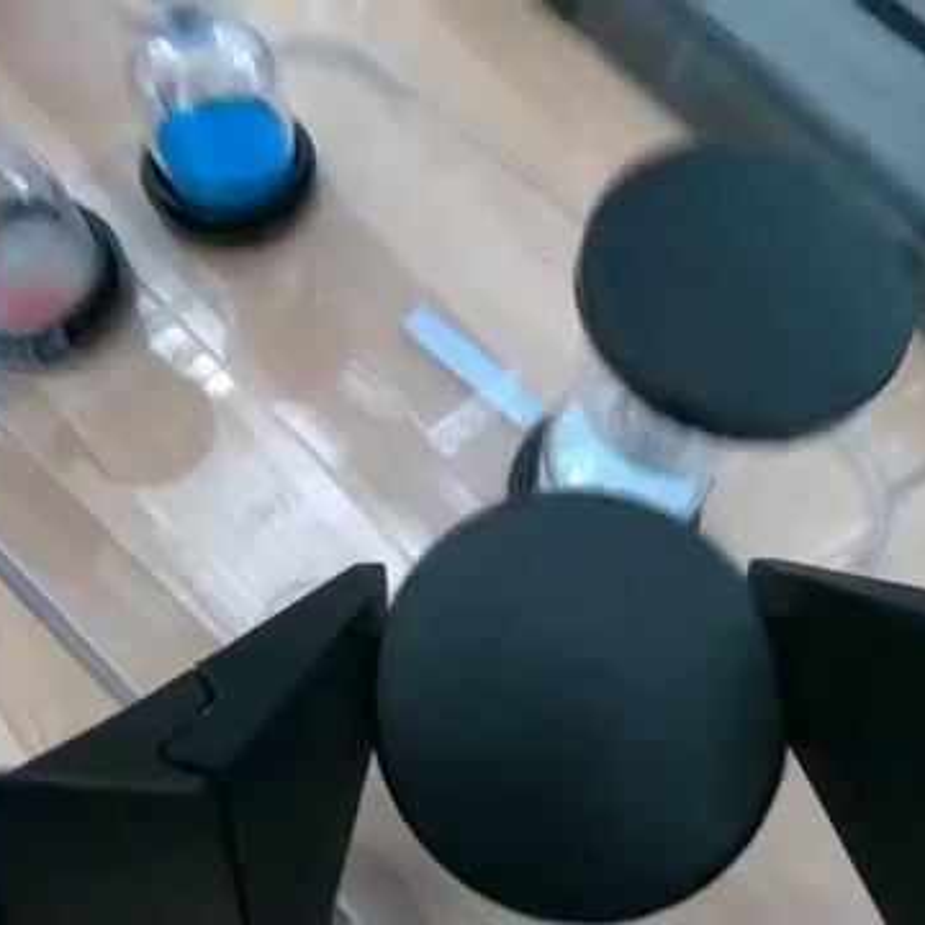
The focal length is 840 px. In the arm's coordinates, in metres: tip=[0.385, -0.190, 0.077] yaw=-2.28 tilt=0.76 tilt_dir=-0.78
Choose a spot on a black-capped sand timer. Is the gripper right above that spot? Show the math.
Black-capped sand timer: pixel (581, 700)
Where the gripper would land: (579, 601)
Offset right in the picture ≈ -0.003 m
Offset up in the picture ≈ -0.015 m
Picture right, in the arm's axes = (cos(yaw), sin(yaw)) = (cos(-2.28), sin(-2.28)) = (-0.651, -0.759)
Picture up, in the arm's axes = (-sin(yaw), cos(yaw)) = (0.759, -0.651)
Move = offset right · picture right + offset up · picture up = -0.003 · (-0.651, -0.759) + (-0.015) · (0.759, -0.651) = (-0.009, 0.012) m
Target = tip + move = (0.385, -0.190) + (-0.009, 0.012) = (0.376, -0.178) m
Distance to move = √((-0.009)² + 0.012²) = 0.015 m
Lined up (within 0.02 m)? 0.015 < 0.02, so yes
